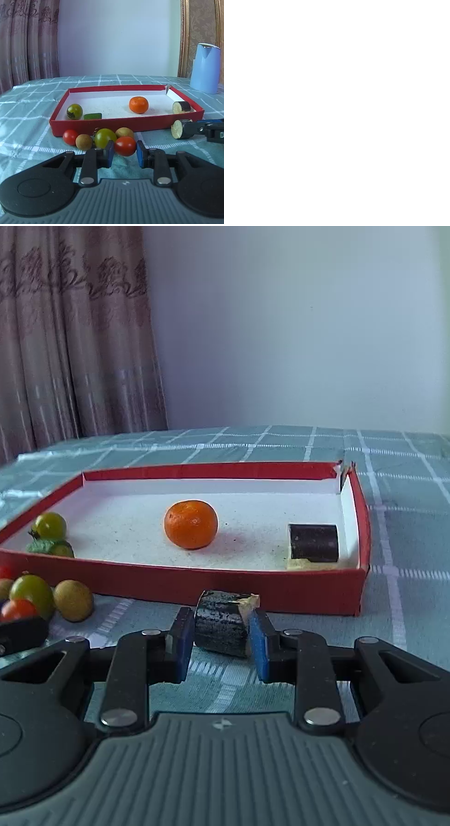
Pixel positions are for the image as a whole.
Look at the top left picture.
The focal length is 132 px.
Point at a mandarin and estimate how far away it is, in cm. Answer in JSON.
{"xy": [138, 105], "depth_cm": 28.9}
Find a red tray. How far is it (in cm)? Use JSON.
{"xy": [94, 126], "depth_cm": 21.0}
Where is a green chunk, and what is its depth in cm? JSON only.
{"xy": [93, 116], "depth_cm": 21.9}
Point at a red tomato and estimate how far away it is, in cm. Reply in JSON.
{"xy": [70, 137], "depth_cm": 18.7}
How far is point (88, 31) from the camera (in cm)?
107.6
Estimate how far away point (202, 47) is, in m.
0.462
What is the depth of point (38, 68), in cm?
90.6
